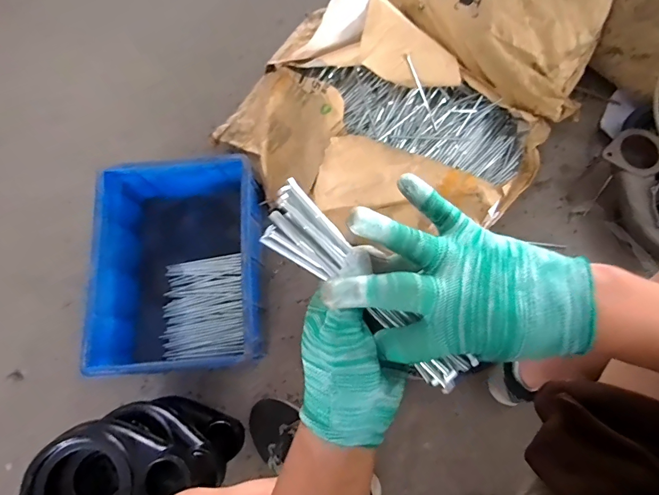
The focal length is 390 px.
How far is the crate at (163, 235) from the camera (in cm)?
79.5
